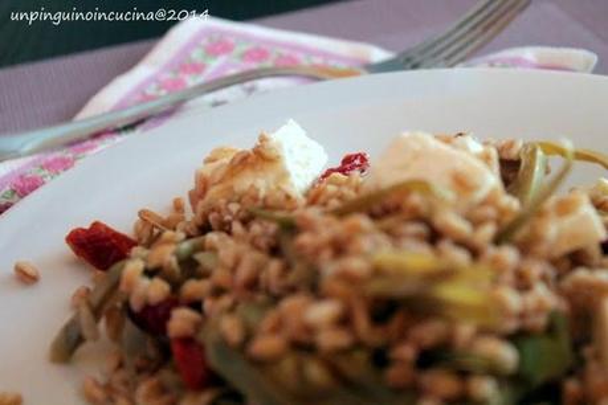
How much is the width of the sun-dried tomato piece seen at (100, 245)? Roughly 0.9 centimeters.
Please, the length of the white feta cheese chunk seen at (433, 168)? Roughly 2.3 centimeters.
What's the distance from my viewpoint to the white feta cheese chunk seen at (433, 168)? Roughly 25.8 centimeters.
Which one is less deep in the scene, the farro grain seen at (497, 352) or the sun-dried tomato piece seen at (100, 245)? The farro grain.
